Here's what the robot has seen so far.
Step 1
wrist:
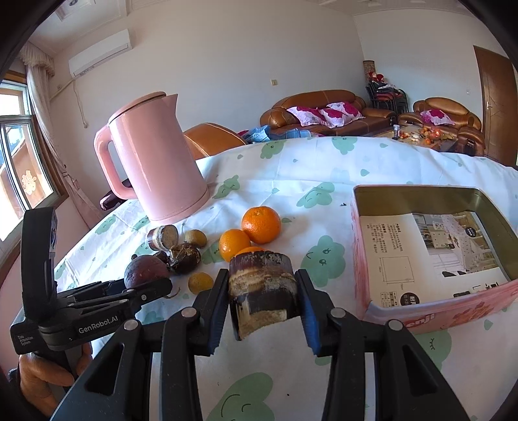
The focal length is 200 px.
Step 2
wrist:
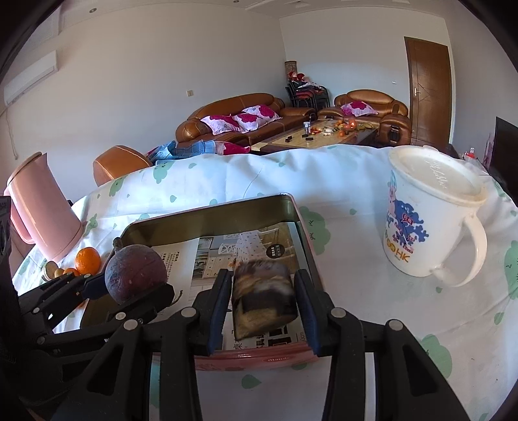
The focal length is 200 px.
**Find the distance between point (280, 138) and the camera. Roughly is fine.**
That's 1614 millimetres.

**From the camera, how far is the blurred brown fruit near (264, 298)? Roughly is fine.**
Looks like 100 millimetres.

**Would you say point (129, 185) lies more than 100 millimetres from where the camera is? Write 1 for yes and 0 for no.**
1

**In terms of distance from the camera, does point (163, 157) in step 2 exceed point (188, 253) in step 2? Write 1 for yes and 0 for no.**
1

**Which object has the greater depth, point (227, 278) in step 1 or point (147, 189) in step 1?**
Point (147, 189) in step 1 lies farther out.

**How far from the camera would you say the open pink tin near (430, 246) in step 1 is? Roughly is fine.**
Estimated at 157 millimetres.

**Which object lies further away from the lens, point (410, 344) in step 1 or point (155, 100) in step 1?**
That's point (155, 100) in step 1.

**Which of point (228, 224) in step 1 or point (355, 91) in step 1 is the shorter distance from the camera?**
point (228, 224) in step 1

